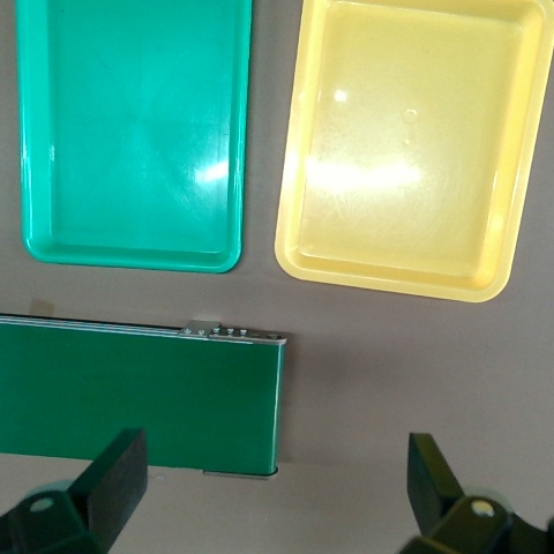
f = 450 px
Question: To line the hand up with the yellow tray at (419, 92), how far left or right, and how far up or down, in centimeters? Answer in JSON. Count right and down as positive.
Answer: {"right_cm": 13.5, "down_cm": -22.8}

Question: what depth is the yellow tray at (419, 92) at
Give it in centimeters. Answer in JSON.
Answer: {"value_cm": 49.7}

